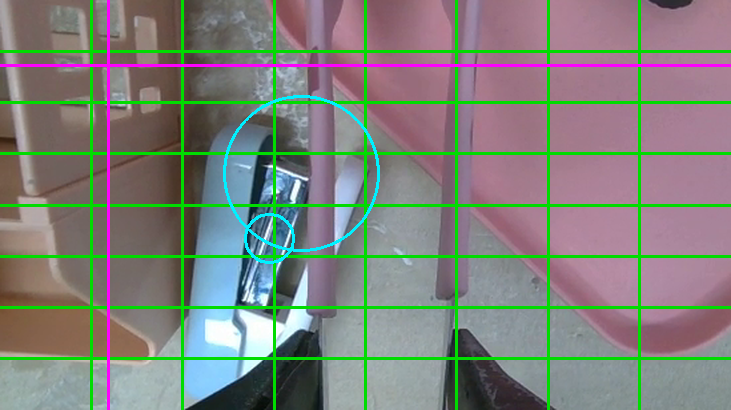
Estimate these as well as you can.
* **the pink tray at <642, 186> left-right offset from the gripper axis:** 92 mm right
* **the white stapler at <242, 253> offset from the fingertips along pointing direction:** 46 mm
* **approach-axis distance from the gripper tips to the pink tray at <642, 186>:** 77 mm
